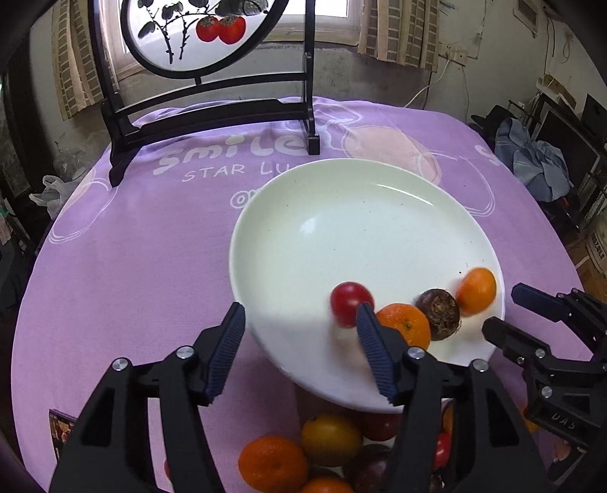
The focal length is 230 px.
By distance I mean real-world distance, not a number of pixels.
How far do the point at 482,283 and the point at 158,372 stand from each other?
0.214 m

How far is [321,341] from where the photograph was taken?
0.158m

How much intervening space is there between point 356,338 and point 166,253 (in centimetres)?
19.2

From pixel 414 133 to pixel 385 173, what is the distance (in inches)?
7.51

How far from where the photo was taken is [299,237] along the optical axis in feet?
0.706

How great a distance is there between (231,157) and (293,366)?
276 millimetres

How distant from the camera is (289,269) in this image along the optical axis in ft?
0.643

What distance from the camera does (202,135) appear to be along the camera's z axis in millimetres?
345

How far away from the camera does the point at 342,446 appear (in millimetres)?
97

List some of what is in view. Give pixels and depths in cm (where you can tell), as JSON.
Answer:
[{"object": "dark brown fruit", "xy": [437, 312], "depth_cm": 14.8}, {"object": "red tomato", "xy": [350, 298], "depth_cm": 15.2}, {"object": "round painted screen", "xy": [205, 34]}, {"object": "white plate", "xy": [341, 235], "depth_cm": 21.9}]

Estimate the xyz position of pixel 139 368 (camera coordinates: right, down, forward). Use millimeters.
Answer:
(-63, 47, 67)

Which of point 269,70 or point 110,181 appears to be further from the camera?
point 269,70

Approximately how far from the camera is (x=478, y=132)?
82.4 centimetres

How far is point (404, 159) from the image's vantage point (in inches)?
11.91

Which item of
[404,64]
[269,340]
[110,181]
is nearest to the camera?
[269,340]

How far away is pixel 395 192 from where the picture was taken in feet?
0.818

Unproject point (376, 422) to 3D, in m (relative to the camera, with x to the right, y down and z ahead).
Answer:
(0.048, 0.108, 0.110)
